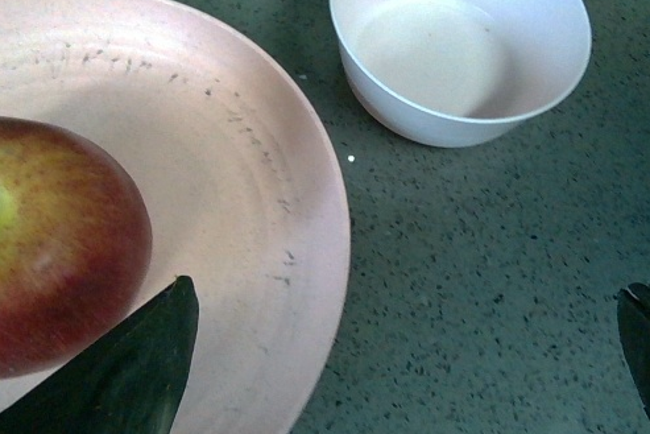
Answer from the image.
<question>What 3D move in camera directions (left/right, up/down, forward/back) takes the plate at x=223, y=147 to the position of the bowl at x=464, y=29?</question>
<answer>Right: 11.7 cm / up: 6.7 cm / forward: 4.9 cm.</answer>
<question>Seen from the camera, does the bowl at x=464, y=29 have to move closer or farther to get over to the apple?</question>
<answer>Closer.</answer>
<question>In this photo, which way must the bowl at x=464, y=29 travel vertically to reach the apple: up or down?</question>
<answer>Down.</answer>
